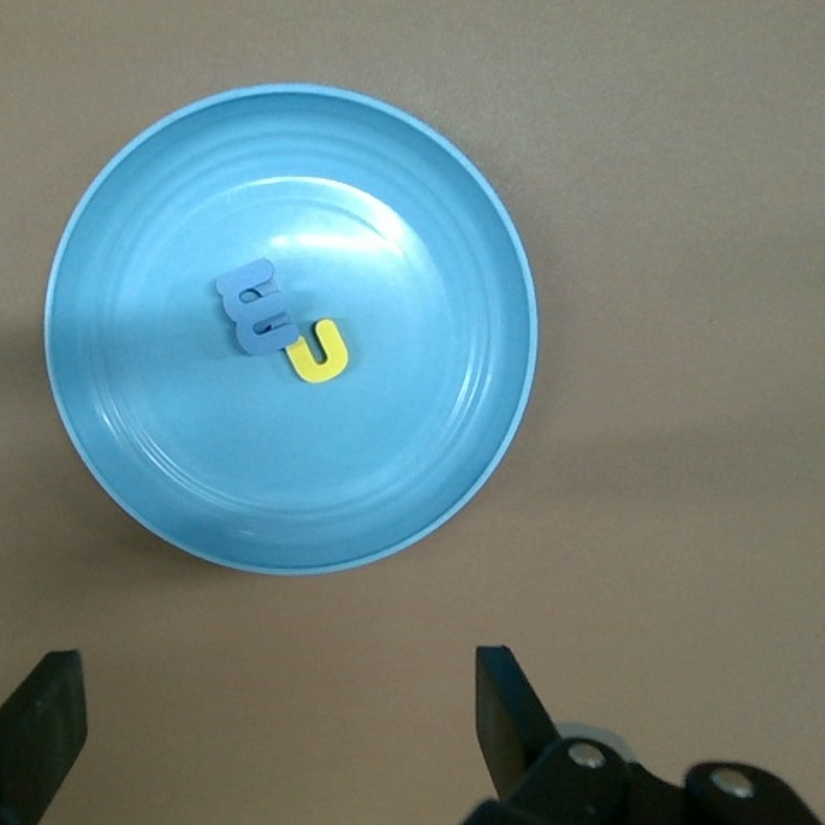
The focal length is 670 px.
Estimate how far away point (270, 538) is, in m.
0.295
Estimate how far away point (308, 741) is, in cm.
34.1
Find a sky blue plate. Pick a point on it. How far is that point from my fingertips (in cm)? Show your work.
Where the fingertips would meet: at (281, 657), depth ~ 16.4 cm
Sky blue plate: at (442, 241), depth ~ 27.4 cm
Ahead = object depth - fingertip depth = 27.4 - 16.4 = 11.0 cm
Right of the fingertips ~ 5.9 cm
Down from the fingertips ~ -13.1 cm
Straight-line distance = sqrt(ahead**2 + right**2 + down**2) = sqrt(11.0**2 + 5.9**2 + (-13.1)**2) = 18.1 cm
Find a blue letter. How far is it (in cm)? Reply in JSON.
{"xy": [253, 310], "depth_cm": 26.9}
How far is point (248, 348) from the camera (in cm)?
27.1
